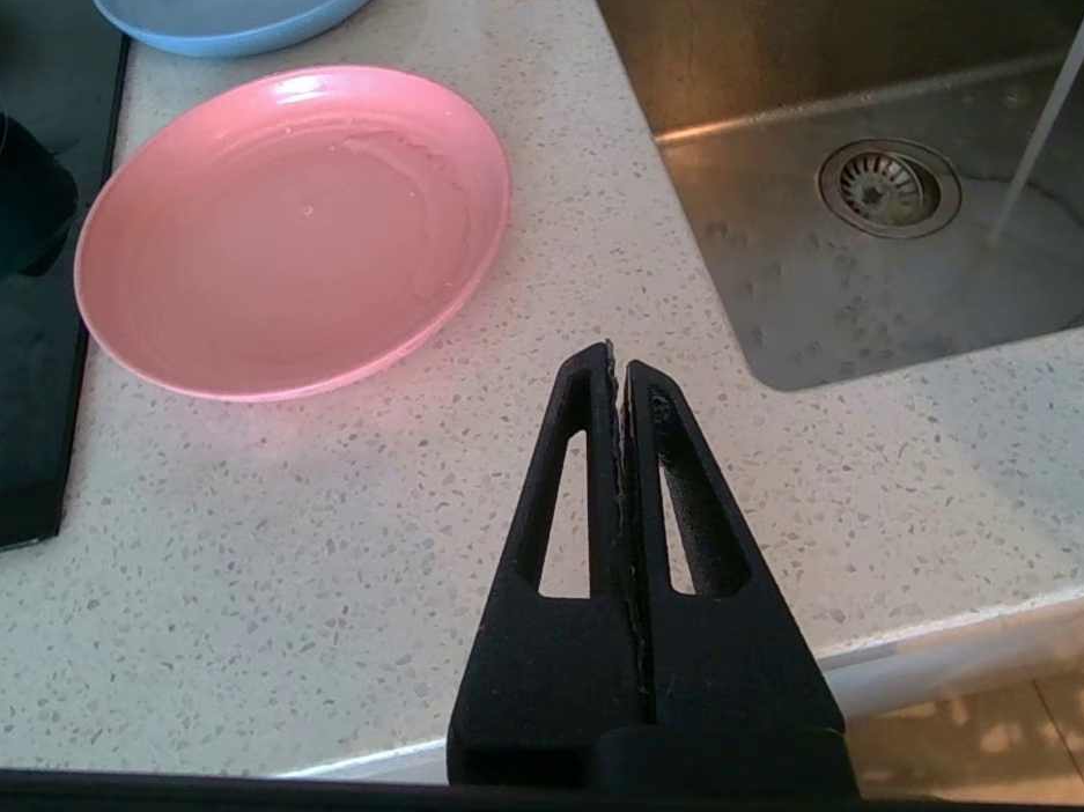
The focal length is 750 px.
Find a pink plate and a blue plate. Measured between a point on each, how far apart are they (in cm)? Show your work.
Pink plate: pixel (296, 223), depth ≈ 36.7 cm
Blue plate: pixel (204, 17), depth ≈ 45.9 cm
Difference across the image ≈ 17.4 cm
Depth difference = 45.9 - 36.7 = 9.2 cm
Total distance = √(difference across the image² + depth difference²) = √(17.4² + 9.2²) = 19.7 cm
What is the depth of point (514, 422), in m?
0.308
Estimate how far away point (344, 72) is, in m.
0.384
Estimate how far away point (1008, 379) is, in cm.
29.9
